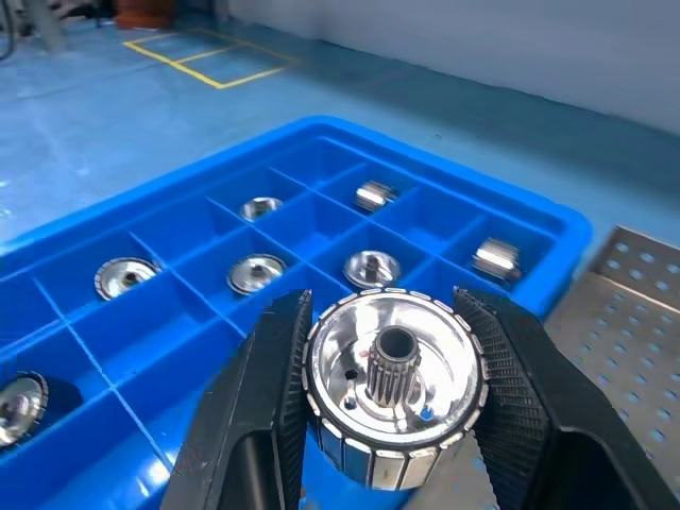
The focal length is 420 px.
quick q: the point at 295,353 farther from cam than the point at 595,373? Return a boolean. false
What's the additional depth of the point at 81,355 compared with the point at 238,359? 157 mm
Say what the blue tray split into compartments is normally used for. Sorting and holding small parts.
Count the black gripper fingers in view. There are two black gripper fingers.
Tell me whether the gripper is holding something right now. Yes, the gripper is holding a round metal part.
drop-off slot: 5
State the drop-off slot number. The drop-off slot is number 5.
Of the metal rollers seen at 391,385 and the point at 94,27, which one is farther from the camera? the point at 94,27
